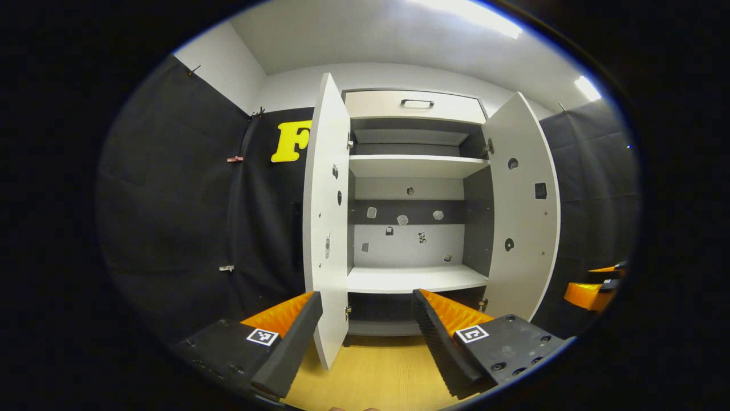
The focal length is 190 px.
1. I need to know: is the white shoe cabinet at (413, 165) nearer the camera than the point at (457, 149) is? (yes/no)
yes
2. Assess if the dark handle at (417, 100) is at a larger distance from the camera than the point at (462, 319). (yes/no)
yes
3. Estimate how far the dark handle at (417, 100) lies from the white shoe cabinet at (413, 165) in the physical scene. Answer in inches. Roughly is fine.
11 in
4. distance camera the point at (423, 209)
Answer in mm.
759 mm
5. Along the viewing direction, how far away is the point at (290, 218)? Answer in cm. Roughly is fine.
91 cm
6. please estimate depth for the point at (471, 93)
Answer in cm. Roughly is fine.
102 cm
